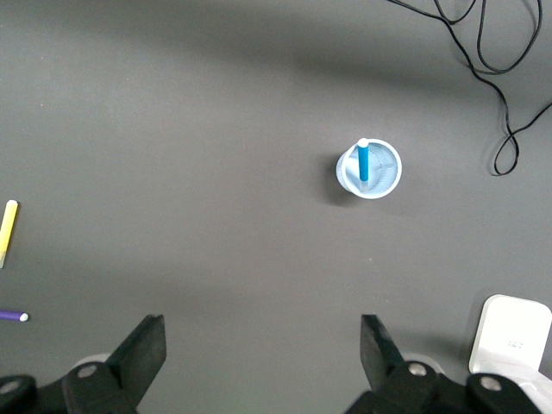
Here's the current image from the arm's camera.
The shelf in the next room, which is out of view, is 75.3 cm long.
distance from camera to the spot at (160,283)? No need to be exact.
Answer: 621 mm
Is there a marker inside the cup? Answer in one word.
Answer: Yes
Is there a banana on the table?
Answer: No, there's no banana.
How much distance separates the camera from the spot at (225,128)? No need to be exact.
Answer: 594 mm
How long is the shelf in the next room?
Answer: The shelf in the next room is 75.3 cm long.
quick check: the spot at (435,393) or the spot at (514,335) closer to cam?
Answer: The spot at (435,393)
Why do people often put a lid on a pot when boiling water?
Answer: A lid keeps the heat in, so the water boils faster.
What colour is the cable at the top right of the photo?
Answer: The cable is black.
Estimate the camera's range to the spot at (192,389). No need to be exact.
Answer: 637 mm
